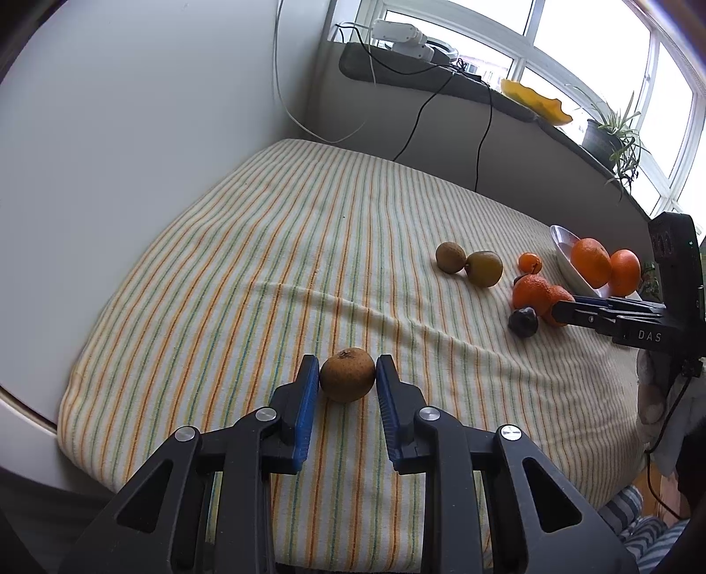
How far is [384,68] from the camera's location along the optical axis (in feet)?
1.265

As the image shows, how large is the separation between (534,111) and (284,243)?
63.7 cm

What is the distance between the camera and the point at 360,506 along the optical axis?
0.304ft

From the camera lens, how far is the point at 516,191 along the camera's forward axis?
1.713ft

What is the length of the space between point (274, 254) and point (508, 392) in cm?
18.6

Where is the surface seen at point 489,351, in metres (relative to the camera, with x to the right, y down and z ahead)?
(0.095, 0.039, 0.161)

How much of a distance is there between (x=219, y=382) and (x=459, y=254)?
0.645 ft

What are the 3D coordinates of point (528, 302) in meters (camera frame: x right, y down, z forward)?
(0.148, 0.008, 0.187)

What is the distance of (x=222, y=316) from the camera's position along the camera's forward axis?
0.472ft

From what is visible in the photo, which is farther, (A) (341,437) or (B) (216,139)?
(B) (216,139)

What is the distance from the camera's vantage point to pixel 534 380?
0.153 metres

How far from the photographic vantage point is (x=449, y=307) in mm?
188

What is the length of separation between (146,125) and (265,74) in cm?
20.6

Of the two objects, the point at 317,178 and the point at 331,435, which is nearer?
the point at 331,435

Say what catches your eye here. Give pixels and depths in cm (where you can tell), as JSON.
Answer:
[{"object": "potted plant", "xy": [611, 132]}, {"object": "power strip", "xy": [400, 38]}, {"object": "striped cloth", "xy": [286, 247], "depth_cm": 19.6}, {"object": "white wall", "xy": [110, 155]}, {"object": "small brown fruit", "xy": [347, 373], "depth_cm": 11.2}, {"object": "yellow dish", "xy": [536, 101], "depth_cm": 37.4}]

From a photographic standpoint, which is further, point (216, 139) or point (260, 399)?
point (216, 139)

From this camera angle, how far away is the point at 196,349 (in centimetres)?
12.6

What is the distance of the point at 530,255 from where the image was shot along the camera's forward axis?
0.250 meters
